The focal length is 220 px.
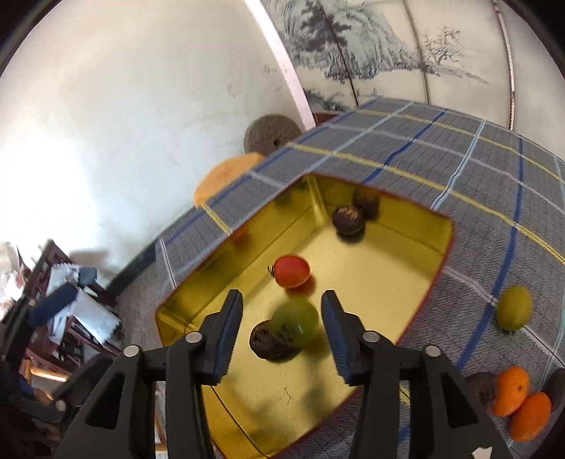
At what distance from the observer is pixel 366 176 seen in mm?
276

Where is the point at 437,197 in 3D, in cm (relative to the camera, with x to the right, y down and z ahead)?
(18.4, -5.0, 20.5)

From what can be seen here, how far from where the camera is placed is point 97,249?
48.09 inches

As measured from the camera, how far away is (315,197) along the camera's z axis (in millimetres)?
257

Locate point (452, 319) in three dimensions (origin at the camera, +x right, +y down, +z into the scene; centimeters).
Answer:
(13.6, 6.4, 12.5)

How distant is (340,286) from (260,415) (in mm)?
136

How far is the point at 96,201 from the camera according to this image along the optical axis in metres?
1.076

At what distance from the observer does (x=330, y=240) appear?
23.1 cm

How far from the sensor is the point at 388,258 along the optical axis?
188mm

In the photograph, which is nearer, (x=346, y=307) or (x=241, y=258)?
(x=346, y=307)

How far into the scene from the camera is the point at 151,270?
146.3 cm

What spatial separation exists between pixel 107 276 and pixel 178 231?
1.618 m

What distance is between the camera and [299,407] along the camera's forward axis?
0.131 m

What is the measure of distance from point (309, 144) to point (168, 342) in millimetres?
404

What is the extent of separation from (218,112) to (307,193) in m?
1.385

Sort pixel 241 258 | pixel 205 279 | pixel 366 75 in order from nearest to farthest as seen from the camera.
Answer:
pixel 205 279 → pixel 241 258 → pixel 366 75

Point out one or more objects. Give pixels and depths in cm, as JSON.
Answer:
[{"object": "gold-lined rectangular tin", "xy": [448, 240], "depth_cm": 12.9}, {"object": "brown wrinkled fruit", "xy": [272, 342], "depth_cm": 15.6}, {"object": "blurred green round fruit", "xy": [296, 317], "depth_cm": 14.0}]

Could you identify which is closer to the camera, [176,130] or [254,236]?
[254,236]
